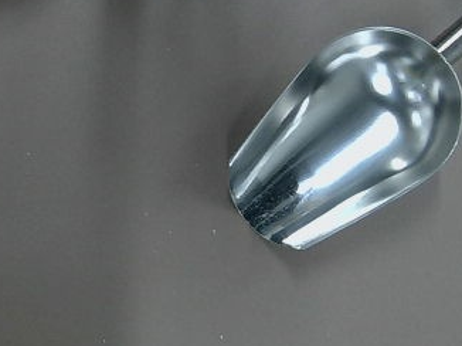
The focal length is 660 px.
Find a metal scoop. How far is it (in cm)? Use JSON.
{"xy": [366, 122], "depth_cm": 39.6}
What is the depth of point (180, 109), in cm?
41.8
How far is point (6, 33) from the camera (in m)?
0.423
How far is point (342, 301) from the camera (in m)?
0.401
